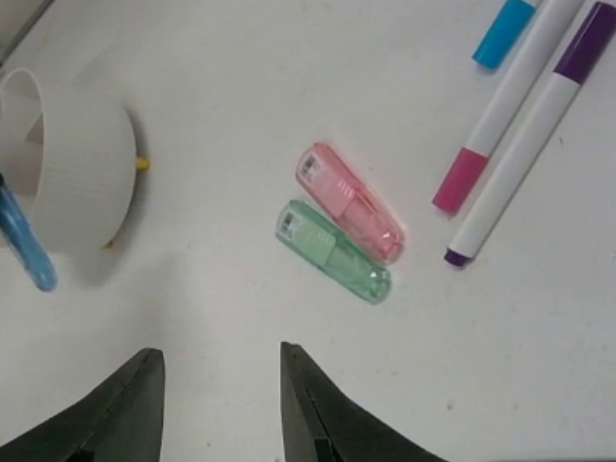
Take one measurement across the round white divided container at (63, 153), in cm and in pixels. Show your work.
Real size ~ 15.3 cm
Edge pixels: (14, 71), (117, 230)
Size in pixels = sqrt((117 - 14)**2 + (230 - 71)**2) = 189 px
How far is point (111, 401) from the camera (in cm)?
10.5
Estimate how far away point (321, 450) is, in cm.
8.3
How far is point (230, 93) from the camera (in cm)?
43.2
